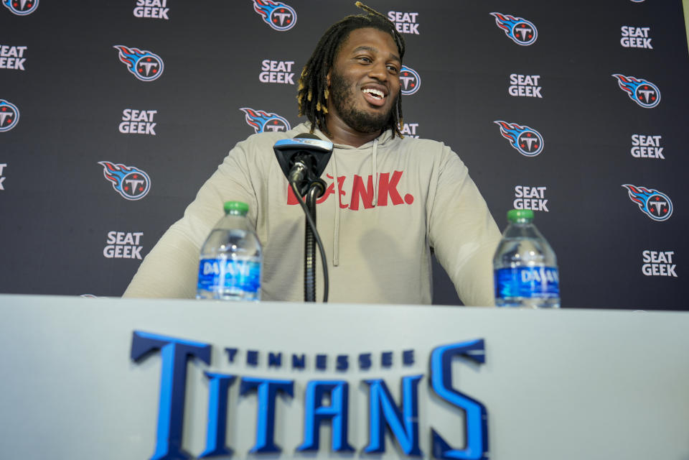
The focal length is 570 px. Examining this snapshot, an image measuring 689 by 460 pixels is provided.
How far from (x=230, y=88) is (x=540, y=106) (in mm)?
1537

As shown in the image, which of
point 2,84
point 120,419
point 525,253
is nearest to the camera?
point 120,419

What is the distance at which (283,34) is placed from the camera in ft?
9.23

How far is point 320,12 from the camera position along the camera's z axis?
2855mm

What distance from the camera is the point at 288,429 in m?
0.55

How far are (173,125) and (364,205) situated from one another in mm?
1591

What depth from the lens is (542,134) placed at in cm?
280

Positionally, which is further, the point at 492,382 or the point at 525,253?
the point at 525,253

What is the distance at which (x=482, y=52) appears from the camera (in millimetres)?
2879

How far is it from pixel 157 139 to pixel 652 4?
8.76ft

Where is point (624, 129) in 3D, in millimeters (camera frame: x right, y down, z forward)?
(1403, -506, 2836)

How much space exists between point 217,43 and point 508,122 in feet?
4.87

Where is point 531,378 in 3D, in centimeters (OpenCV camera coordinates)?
(19, 15, 57)

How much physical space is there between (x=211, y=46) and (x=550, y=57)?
1.72 m

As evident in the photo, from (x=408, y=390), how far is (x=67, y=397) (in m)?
0.33

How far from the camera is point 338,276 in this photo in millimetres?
1345

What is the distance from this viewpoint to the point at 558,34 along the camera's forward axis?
2932 mm

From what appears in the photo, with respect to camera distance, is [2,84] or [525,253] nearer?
[525,253]

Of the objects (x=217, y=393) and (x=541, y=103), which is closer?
(x=217, y=393)

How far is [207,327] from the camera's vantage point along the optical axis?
0.56 m

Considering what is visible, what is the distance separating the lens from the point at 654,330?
600 millimetres

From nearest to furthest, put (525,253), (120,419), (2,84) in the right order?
(120,419) < (525,253) < (2,84)

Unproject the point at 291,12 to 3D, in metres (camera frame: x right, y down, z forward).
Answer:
(-0.26, -1.09, 2.84)
